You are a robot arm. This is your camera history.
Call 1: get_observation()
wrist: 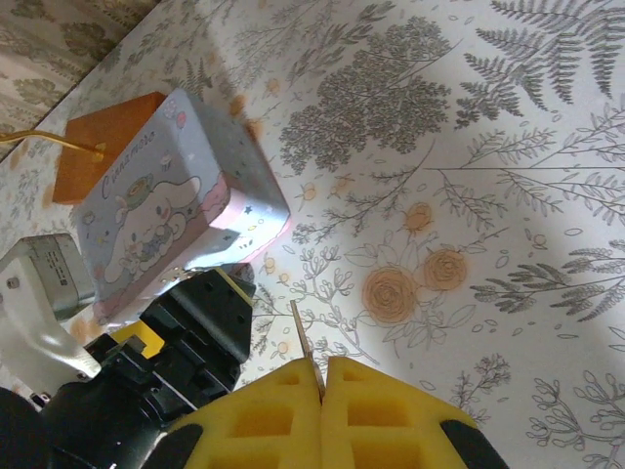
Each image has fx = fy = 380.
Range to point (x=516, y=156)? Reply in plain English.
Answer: Somewhere near 23.1 cm.
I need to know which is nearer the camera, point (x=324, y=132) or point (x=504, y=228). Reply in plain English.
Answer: Point (x=504, y=228) is nearer the lens.
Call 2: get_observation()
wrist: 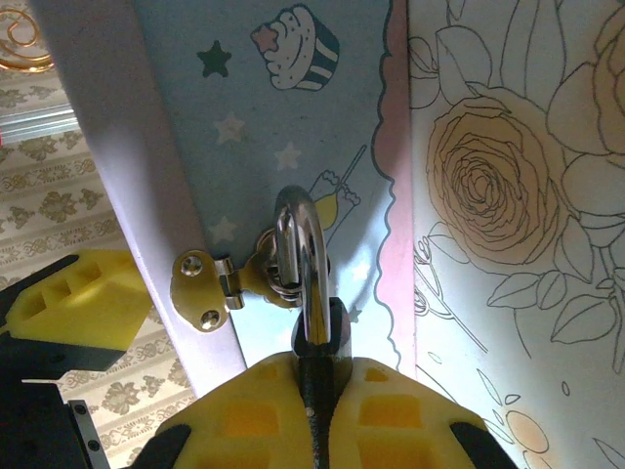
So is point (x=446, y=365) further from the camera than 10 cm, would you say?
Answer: Yes.
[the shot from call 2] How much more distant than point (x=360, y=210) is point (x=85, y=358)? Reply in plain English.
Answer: Point (x=85, y=358) is 6.8 cm farther back.
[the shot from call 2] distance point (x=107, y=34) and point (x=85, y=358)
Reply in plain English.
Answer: Around 15.9 cm.
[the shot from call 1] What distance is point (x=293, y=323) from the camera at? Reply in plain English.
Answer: About 29.8 cm from the camera.
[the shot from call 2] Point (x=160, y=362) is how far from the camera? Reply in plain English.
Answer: Roughly 81.7 cm from the viewpoint.
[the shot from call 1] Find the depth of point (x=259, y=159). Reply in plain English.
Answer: I'd estimate 33.6 cm.
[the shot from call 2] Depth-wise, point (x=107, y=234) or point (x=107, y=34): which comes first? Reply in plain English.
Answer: That's point (x=107, y=34).
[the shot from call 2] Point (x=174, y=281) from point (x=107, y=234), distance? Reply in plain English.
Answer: I'd say 83.5 cm.
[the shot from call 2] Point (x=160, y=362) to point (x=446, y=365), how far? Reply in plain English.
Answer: That's roughly 82.2 cm.
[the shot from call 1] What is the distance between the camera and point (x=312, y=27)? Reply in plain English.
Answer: Approximately 34.0 cm.
